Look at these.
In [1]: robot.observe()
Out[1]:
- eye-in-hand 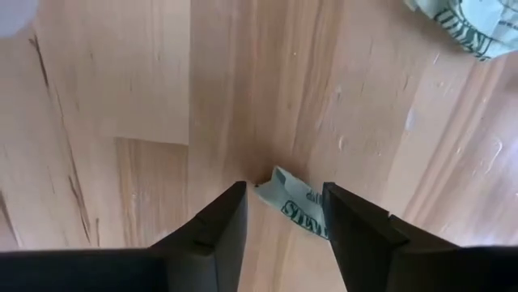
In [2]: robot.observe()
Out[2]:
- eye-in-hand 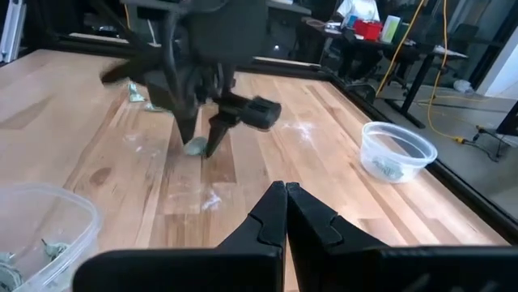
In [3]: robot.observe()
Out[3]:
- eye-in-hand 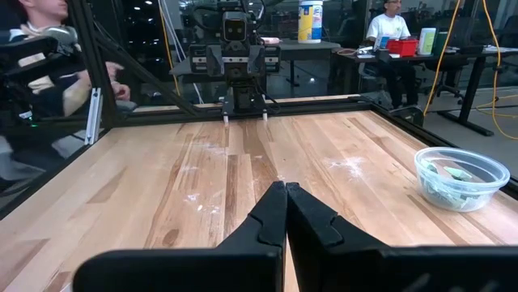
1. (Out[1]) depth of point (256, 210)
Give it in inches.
4.7 inches
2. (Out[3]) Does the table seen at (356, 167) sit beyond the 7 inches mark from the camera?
Yes
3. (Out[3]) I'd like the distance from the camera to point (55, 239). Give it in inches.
13.0 inches
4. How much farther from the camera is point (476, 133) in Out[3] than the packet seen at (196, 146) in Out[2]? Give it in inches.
86.8 inches
